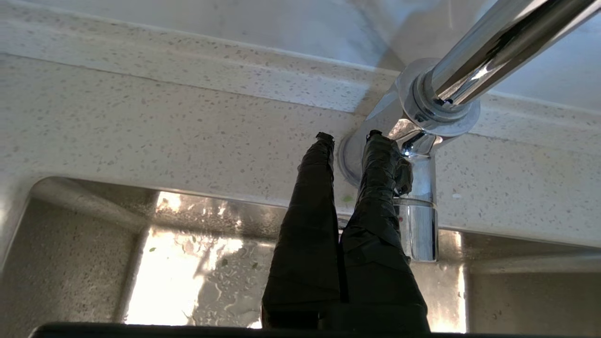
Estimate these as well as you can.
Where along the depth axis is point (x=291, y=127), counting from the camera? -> ~25.3 cm
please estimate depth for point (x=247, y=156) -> ~24.4 cm
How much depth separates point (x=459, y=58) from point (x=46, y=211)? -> ~12.7 cm
